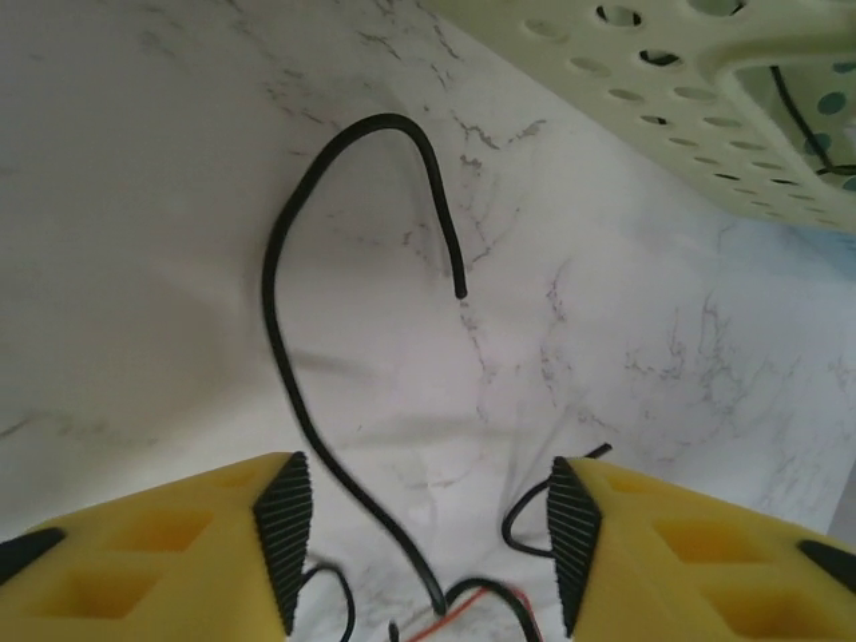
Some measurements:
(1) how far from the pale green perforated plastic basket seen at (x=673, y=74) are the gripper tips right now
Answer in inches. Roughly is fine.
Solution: approx. 3 in
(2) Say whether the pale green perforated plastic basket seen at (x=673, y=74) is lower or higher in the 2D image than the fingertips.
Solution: higher
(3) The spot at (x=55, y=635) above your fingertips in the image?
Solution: no
